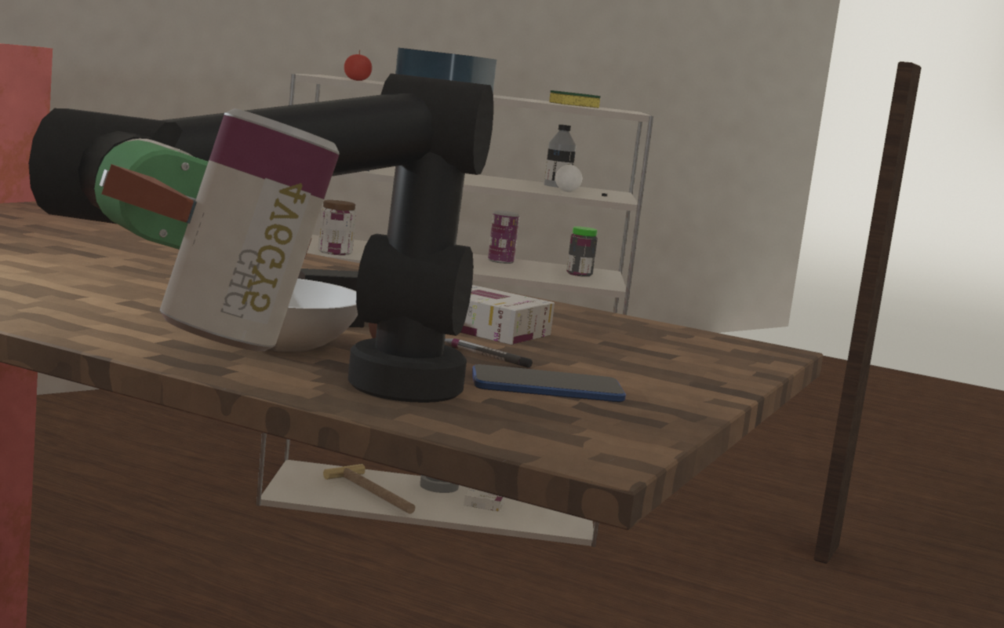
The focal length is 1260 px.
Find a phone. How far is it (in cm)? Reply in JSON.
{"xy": [547, 383], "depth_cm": 118.8}
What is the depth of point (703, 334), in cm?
156.9
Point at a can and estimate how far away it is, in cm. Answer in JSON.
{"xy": [249, 231], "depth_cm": 67.2}
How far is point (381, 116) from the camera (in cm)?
104.5
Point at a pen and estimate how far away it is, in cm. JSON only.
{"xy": [490, 352], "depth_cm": 130.0}
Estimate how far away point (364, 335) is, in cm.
133.9
